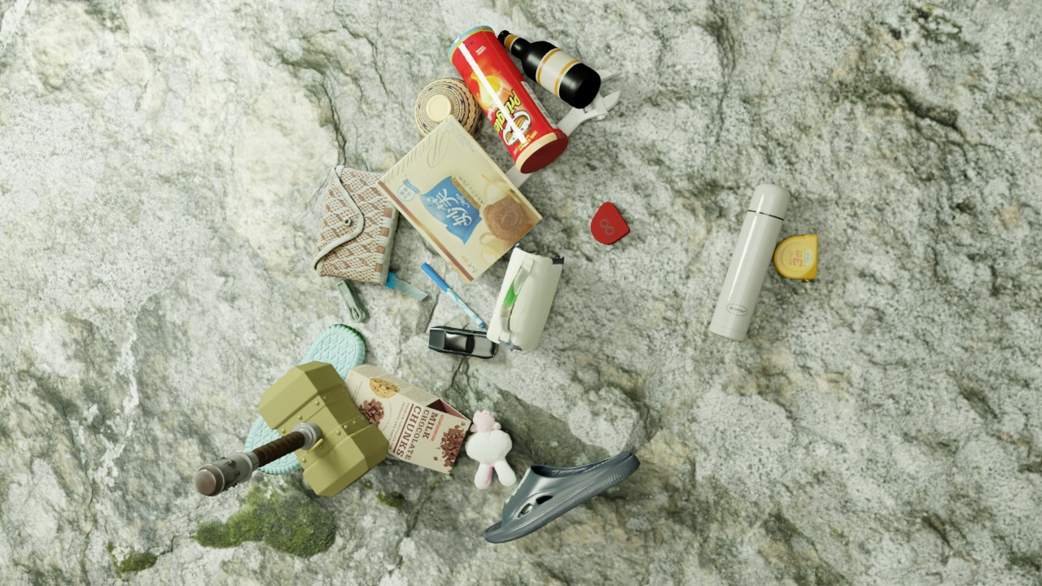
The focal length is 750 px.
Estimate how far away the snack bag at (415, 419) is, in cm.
119.7
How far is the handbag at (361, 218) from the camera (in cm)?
120.3
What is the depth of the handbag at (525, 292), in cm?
108.7
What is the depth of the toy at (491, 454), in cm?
118.2
